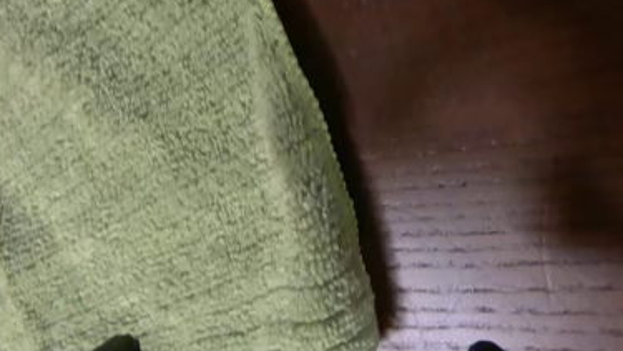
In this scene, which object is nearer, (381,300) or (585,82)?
(585,82)

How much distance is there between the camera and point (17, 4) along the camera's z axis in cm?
16.5

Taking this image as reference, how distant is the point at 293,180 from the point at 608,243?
2.60 inches

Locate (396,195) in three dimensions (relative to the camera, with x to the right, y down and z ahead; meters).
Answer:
(0.019, 0.005, 0.124)

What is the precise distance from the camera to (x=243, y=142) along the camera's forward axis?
0.435 ft

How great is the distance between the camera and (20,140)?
0.17 meters

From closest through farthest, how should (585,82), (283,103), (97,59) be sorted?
(585,82) → (283,103) → (97,59)

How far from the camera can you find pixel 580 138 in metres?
0.10

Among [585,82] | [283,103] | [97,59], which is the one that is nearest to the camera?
[585,82]

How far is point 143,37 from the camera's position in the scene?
0.14 m

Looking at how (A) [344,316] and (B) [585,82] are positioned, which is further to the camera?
(A) [344,316]

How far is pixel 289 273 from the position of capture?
0.424 feet

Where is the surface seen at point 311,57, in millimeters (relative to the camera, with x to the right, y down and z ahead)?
(0, -27, 125)

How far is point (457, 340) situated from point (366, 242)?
0.102 feet

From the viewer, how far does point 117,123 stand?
0.492 ft

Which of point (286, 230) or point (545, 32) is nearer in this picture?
point (545, 32)

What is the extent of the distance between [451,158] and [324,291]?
0.04 m

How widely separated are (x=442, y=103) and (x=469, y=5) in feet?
0.07

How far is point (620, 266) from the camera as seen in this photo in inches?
4.20

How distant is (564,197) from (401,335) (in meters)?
0.05

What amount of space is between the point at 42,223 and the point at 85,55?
0.199 ft

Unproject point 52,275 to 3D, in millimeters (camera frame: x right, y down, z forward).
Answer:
(-88, 34, 181)

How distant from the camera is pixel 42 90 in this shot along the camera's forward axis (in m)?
0.16
